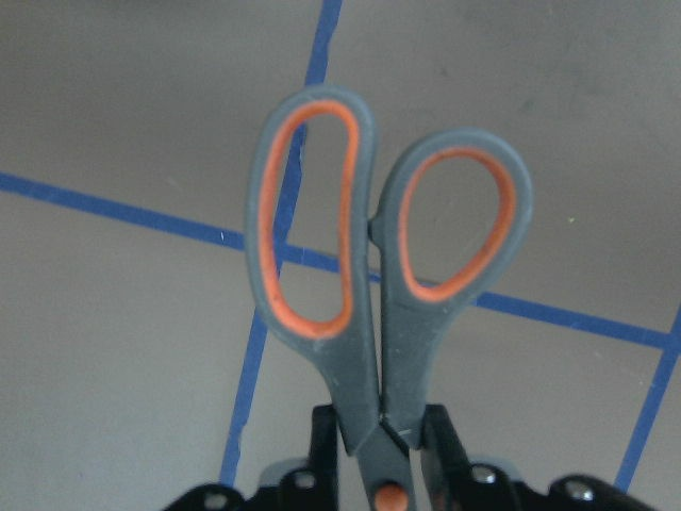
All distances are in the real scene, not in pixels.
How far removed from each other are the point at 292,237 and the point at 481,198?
4.24 inches

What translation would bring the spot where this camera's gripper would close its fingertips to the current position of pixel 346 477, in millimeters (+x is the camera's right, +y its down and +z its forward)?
(-9, 78, 143)

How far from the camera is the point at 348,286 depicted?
0.140 m

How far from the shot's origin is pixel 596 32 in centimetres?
25.9

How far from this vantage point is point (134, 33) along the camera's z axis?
0.260 m

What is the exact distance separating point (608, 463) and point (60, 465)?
33.7 cm

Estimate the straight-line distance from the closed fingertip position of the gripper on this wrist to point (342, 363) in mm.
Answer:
36

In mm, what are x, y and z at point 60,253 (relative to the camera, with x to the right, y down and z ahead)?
(-160, -2, 280)

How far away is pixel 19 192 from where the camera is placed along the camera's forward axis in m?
0.274

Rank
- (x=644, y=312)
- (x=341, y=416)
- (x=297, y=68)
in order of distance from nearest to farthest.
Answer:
(x=341, y=416) → (x=297, y=68) → (x=644, y=312)

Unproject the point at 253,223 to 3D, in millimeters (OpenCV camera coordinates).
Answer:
(-47, -18, 266)

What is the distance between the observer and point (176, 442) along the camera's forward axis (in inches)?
11.79

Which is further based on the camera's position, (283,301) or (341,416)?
(283,301)

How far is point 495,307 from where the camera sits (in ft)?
0.935

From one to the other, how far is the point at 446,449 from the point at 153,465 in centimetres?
23.8

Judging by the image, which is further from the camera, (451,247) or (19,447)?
(19,447)

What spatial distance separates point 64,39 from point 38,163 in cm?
6.7

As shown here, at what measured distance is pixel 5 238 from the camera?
0.279 meters

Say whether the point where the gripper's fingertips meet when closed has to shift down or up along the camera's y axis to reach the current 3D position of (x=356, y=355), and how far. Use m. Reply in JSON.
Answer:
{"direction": "up", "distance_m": 0.030}

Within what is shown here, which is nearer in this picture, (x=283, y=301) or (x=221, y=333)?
(x=283, y=301)

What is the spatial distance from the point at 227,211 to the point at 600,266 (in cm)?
21.4

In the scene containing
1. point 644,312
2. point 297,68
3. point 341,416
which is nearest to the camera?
point 341,416

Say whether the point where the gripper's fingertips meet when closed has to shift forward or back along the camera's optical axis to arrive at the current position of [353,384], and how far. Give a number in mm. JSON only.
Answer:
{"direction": "back", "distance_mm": 19}

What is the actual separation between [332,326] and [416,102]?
0.168 metres

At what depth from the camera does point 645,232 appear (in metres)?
0.277

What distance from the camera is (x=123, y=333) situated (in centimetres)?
28.8

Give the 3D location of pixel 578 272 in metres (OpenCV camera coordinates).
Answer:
(0.135, 0.008, 0.281)
